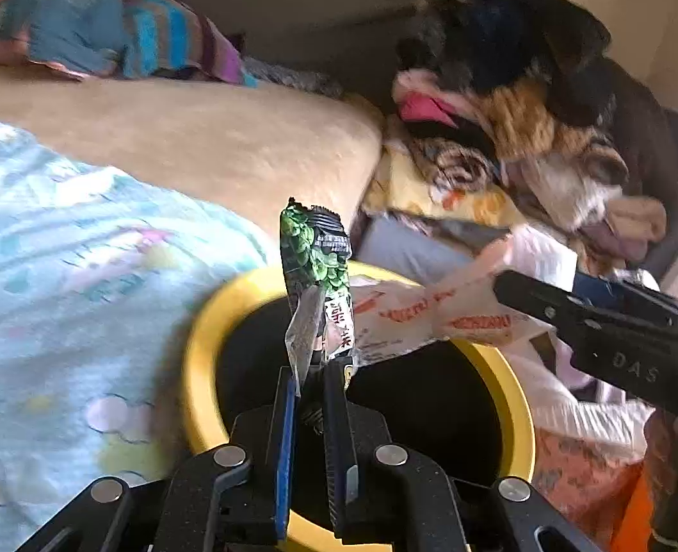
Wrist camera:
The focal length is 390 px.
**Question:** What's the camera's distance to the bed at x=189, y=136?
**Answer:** about 613 millimeters

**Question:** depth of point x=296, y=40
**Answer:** about 1328 millimeters

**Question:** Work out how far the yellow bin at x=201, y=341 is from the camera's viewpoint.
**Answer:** about 241 millimeters

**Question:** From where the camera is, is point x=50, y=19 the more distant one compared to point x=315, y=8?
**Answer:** no

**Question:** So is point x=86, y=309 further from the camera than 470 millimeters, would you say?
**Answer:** no

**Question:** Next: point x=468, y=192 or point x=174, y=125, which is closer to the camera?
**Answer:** point x=174, y=125

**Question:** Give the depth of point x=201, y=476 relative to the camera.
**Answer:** about 68 millimeters

